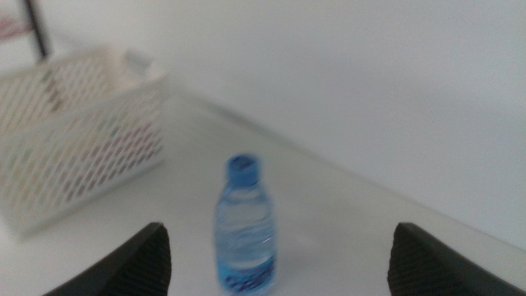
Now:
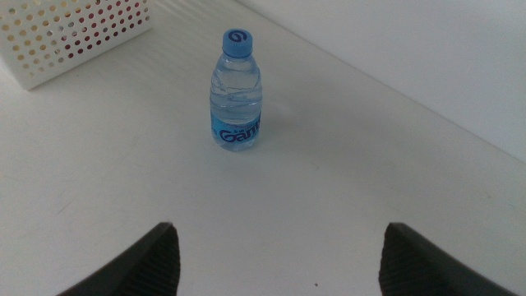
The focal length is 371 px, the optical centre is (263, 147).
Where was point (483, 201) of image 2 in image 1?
out of view
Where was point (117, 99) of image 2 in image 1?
[113, 243]
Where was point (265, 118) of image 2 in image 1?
[283, 256]
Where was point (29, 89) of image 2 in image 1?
[21, 237]
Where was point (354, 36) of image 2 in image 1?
[376, 155]
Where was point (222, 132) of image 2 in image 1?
[227, 281]
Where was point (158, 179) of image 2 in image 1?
out of view
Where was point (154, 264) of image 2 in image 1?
on the gripper
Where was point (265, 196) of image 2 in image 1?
out of view
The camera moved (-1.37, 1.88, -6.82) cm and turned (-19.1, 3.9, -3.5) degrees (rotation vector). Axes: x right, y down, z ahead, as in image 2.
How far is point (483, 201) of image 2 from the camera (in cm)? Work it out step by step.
Match in image 1: out of view, so can't triangulate
Estimated depth ~ 49.3 cm
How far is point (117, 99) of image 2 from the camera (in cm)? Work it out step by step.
Match in image 1: (113, 243)
Lens distortion: small
Without the rotation = (113, 243) rotated by (19.1, -3.9, 3.5) degrees = (85, 108)
Parallax in x = 85 - 117 = -32 px
Pixels from centre = 85 - 263 = -178 px
Depth = (focal length * move right - pixels from centre * move ahead) / parallax = (371 * (-1.37) - (-178) * (-6.82)) / (-32) = (-508.27 - 1213.96) / (-32) = -1722.23 / (-32) = 53.8 cm
